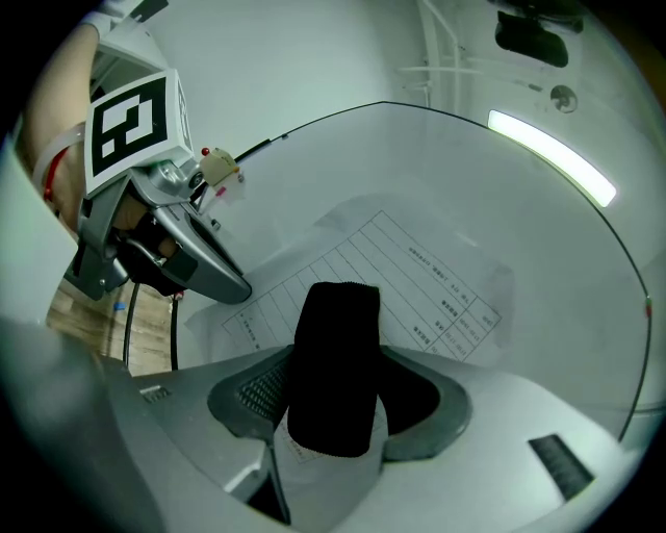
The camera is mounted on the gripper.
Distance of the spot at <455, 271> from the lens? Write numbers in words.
twelve centimetres
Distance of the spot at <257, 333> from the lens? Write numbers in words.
thirteen centimetres
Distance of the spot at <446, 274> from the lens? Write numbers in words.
twelve centimetres
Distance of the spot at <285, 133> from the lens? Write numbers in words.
fifty-five centimetres
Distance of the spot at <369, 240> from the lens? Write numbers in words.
fifteen centimetres
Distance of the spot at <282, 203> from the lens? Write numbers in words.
twenty-four centimetres
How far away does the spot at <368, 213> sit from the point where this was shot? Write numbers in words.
seventeen centimetres
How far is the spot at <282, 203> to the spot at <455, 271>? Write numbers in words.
twenty-five centimetres
